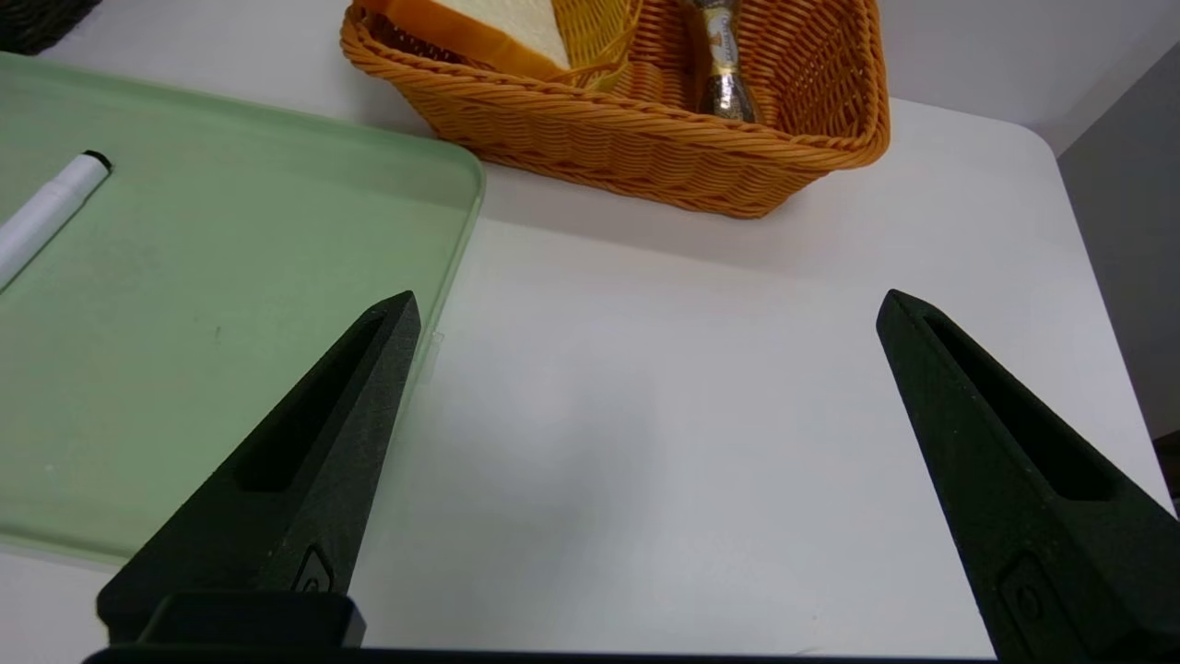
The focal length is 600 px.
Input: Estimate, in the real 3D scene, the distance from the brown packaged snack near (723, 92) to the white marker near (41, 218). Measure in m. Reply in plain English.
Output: roughly 0.388 meters
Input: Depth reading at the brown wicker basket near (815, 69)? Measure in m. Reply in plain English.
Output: Around 0.408 meters.
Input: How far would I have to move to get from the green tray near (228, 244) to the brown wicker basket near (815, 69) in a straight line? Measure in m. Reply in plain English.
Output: Roughly 0.387 meters in a straight line.
